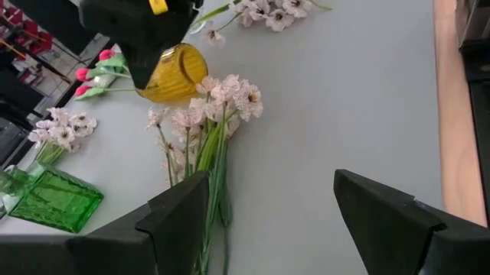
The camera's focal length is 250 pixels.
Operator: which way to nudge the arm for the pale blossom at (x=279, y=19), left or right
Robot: Going by the photo, right.
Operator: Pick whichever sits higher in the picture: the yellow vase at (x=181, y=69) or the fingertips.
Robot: In the picture, the yellow vase at (x=181, y=69) appears higher than the fingertips.
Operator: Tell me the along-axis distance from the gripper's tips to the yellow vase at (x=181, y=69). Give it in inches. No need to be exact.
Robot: That'd be 8 in.
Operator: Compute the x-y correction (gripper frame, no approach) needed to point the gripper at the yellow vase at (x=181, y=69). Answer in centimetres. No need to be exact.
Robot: Move 9 cm left and 3 cm up.
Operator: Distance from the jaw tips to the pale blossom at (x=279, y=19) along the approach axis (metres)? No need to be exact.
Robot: Around 0.25 m to go.
